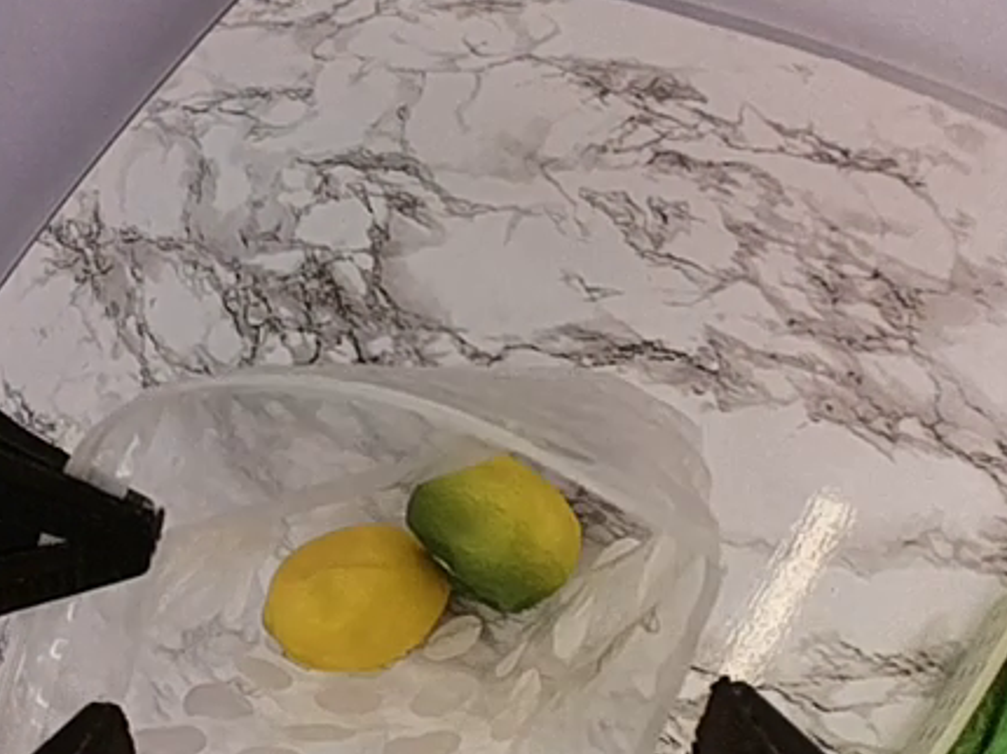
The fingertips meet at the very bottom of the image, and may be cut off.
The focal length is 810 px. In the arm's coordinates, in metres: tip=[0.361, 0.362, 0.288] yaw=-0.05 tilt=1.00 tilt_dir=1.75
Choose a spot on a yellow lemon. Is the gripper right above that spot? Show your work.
Yellow lemon: at (359, 595)
Going straight down, the gripper lands at: (618, 738)
Gap right in the image ≈ -0.102 m
Gap up in the image ≈ 0.068 m
Image right, in the arm's axes = (cos(yaw), sin(yaw)) = (cos(-0.05), sin(-0.05)) = (0.999, -0.050)
Image up, in the arm's axes = (-sin(yaw), cos(yaw)) = (0.050, 0.999)
Move = gap right · image right + gap up · image up = -0.102 · (0.999, -0.050) + 0.068 · (0.050, 0.999) = (-0.098, 0.073) m
New position = tip + move = (0.361, 0.362) + (-0.098, 0.073) = (0.263, 0.435) m
Length of the move = √((-0.098)² + 0.073²) = 0.122 m
Lined up (within 0.02 m)? 0.122 ≥ 0.02, so no
